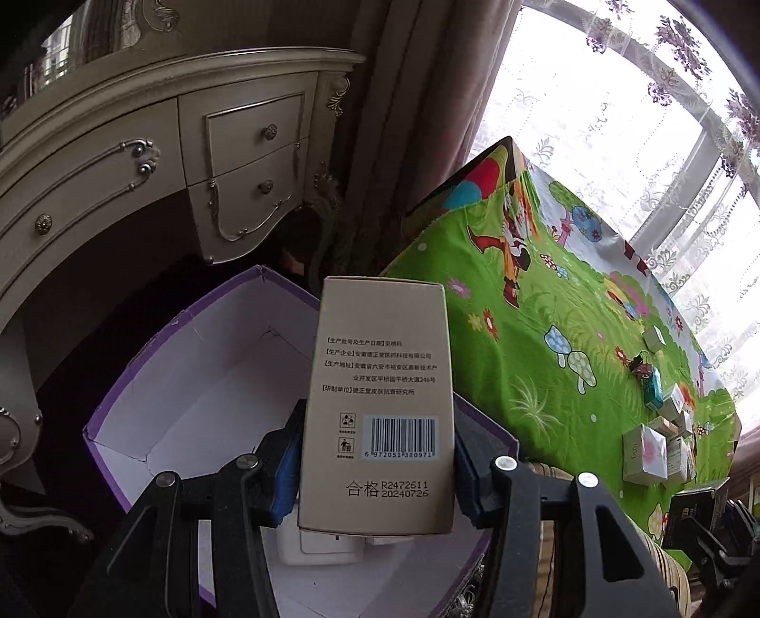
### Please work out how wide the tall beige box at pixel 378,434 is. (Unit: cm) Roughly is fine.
5 centimeters

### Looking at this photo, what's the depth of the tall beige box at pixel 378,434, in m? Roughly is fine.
0.09 meters

